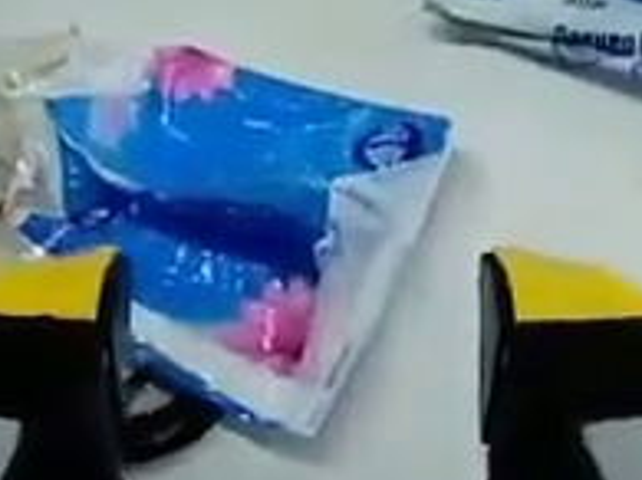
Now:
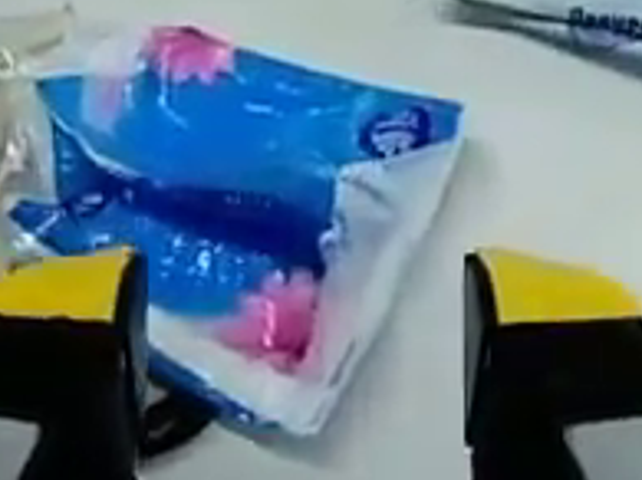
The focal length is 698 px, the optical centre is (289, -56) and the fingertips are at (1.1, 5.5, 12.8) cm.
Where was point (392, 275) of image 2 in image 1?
[384, 281]
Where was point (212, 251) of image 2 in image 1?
[214, 261]
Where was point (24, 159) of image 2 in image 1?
[34, 175]
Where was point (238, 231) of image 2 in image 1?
[240, 242]
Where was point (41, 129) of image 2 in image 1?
[49, 146]
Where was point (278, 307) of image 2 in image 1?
[277, 312]
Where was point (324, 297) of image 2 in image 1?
[319, 303]
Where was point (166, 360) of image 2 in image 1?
[169, 363]
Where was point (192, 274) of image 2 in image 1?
[195, 282]
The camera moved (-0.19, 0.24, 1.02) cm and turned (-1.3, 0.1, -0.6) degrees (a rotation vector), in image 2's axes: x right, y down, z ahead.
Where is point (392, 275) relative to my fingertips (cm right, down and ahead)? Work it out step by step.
Match in image 1: (384, 281)
Lens distortion: large, but it has little effect on this depth
With the camera's turn undone = (384, 281) rotated by (1.3, -0.1, 0.6) degrees = (378, 263)
Parallax in x = 378 - 392 = -14 px
Pixels from centre = 378 - 289 = 89 px
Depth = (focal length × move right - pixels from centre × move ahead) / parallax = (698 × (-0.19) - 89 × 1.02) / (-14) = (-132.62 - 90.78) / (-14) = -223.4 / (-14) = 16.0 cm
Right of the camera ≈ 2.6 cm
Down from the camera ≈ 8.3 cm
Offset = (right, down, depth) - fingertips = (2.6, 8.3, 16.0) - (1.1, 5.5, 12.8) = (1.5, 2.8, 3.2) cm
Between the fingers? no
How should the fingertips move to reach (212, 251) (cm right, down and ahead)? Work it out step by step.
Match in image 1: (214, 261)
Lens distortion: too large to triangulate
Depth ≈ 18.1 cm
Right of the camera ≈ -2.1 cm
Down from the camera ≈ 8.6 cm
Offset = (right, down, depth) - fingertips = (-2.1, 8.6, 18.1) - (1.1, 5.5, 12.8) = (-3.2, 3.1, 5.3) cm
Between the fingers? no
